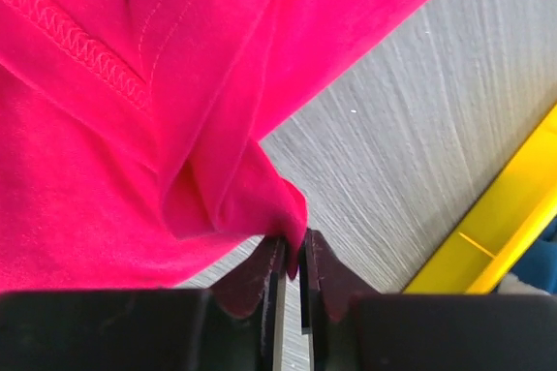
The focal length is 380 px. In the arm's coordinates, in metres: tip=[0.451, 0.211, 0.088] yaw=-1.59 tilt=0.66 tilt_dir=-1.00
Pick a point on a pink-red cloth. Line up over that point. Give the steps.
Pink-red cloth: at (142, 82)
Going straight down, the gripper lands at: (227, 172)
Offset right in the image: about -0.036 m
Offset up in the image: about 0.054 m
Image right, in the arm's axes = (cos(yaw), sin(yaw)) = (cos(-1.59), sin(-1.59)) = (-0.019, -1.000)
Image up, in the arm's axes = (-sin(yaw), cos(yaw)) = (1.000, -0.019)
Move = offset right * image right + offset up * image up = -0.036 * (-0.019, -1.000) + 0.054 * (1.000, -0.019) = (0.055, 0.035) m
New position = tip + move = (0.451, 0.211) + (0.055, 0.035) = (0.506, 0.246) m
Distance to move = sqrt(0.055^2 + 0.035^2) = 0.065 m
Lined up to begin with (within 0.02 m)? 0.065 >= 0.02, so no
